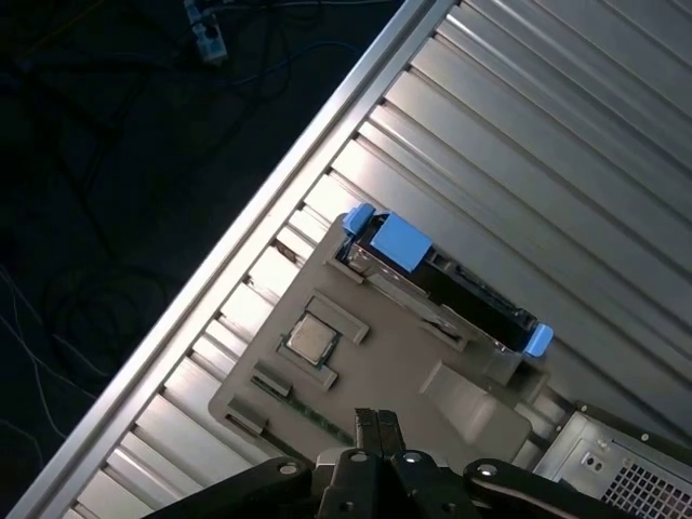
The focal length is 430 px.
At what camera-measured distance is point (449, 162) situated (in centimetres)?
38.1

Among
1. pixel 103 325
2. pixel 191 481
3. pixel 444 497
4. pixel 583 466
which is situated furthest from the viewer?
pixel 103 325

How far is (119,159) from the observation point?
3.816 ft

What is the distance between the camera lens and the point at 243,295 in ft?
1.216

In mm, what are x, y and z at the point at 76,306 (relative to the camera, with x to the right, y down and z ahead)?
(-737, 113, 1157)

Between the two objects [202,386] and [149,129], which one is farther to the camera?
[149,129]

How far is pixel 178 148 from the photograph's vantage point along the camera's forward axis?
1.171 metres

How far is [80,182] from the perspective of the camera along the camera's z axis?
1.159 metres

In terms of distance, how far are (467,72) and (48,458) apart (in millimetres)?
1403

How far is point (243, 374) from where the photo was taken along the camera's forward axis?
359 mm

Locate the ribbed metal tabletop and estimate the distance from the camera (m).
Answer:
[562,140], 0.384 m

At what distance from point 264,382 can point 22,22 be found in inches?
55.13

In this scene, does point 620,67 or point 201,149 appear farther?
point 201,149

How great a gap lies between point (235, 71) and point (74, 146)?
1.598 ft

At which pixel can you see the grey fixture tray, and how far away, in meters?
[433, 378], 0.360 meters

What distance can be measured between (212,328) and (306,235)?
11.4 cm

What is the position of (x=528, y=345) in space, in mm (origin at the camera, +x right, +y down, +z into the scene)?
(91, 40, 212)

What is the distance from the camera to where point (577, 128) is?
1.262 feet

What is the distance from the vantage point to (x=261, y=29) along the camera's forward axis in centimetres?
120.4

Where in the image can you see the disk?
(443, 283)
